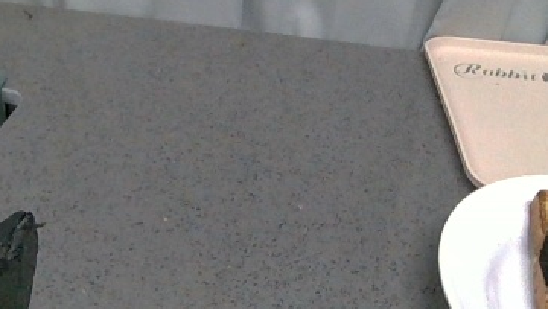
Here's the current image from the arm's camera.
Is the thin plate seen at (483, 250) inside 6 in of the manipulator's finger tips? Answer in JSON.

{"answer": false}

